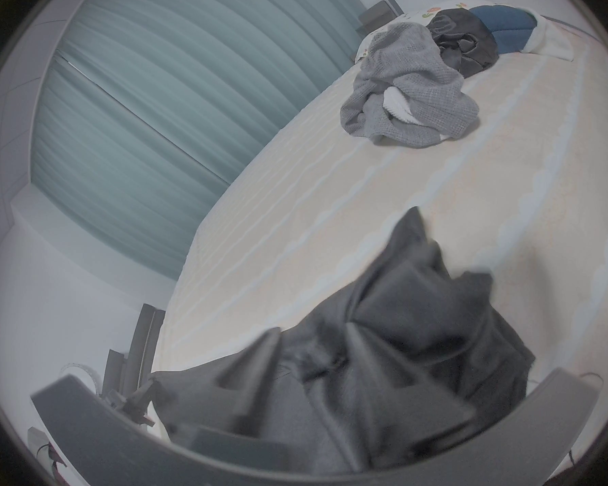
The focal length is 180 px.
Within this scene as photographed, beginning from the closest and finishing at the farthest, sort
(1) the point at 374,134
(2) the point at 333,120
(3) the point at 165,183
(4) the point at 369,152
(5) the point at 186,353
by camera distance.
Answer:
(1) the point at 374,134 → (4) the point at 369,152 → (5) the point at 186,353 → (2) the point at 333,120 → (3) the point at 165,183

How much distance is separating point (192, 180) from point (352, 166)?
147.6 centimetres

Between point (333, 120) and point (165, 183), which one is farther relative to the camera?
point (165, 183)

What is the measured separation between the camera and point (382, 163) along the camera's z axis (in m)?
0.19

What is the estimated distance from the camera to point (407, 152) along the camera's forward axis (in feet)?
0.55

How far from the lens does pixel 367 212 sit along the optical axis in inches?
6.76

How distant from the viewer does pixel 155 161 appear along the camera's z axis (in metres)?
1.08

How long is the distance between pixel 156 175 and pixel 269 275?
5.263ft

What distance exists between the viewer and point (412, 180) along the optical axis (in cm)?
14.9

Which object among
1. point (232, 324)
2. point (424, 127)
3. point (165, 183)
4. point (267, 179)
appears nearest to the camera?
point (424, 127)

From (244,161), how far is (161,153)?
2.258 ft

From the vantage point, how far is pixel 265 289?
23.3 centimetres

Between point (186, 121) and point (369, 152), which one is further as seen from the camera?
point (186, 121)

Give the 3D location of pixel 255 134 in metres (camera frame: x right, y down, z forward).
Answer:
(-0.373, -0.814, 1.174)

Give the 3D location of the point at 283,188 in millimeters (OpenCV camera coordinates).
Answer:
(-43, -116, 366)

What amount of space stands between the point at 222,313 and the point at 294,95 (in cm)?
140.3

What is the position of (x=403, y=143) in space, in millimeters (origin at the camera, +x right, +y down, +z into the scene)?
(121, -122, 178)

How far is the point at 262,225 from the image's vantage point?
342 mm

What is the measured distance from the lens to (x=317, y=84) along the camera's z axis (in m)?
1.00

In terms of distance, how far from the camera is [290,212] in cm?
28.9

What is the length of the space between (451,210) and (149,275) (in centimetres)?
260.8

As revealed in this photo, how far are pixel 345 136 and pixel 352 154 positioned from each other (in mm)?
78
